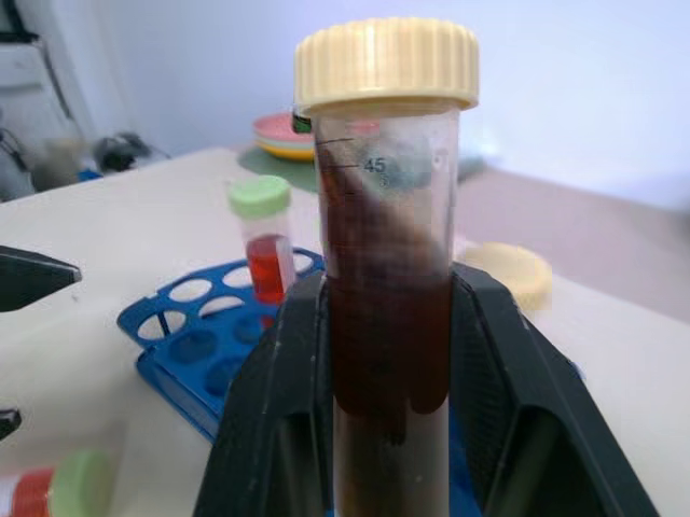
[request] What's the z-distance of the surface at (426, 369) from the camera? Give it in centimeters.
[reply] 8.2 cm.
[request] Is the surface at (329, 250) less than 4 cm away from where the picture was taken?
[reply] No.
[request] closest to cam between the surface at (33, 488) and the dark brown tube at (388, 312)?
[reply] The dark brown tube at (388, 312).
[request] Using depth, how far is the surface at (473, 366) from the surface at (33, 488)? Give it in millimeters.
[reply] 206 mm.
